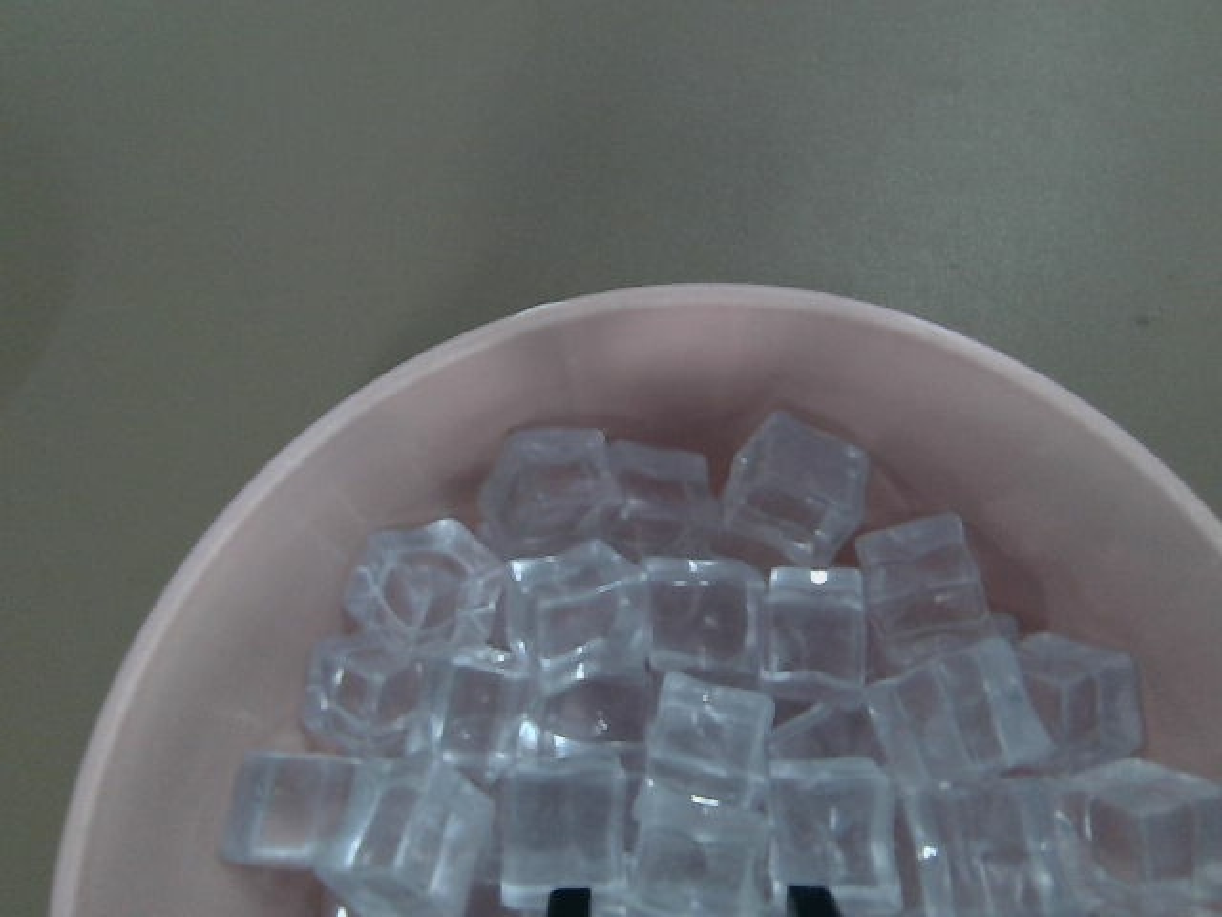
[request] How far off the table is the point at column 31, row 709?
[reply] About 0 millimetres
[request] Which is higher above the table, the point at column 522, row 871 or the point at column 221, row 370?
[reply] The point at column 522, row 871
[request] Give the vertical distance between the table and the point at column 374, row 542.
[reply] About 64 millimetres
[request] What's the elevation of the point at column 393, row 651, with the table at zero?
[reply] About 61 millimetres
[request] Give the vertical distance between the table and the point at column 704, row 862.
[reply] About 70 millimetres
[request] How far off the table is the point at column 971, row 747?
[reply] About 72 millimetres
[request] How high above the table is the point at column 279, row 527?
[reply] About 93 millimetres
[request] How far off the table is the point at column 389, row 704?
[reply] About 62 millimetres
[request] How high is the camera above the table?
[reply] About 243 millimetres
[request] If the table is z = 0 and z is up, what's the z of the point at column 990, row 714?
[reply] About 73 millimetres
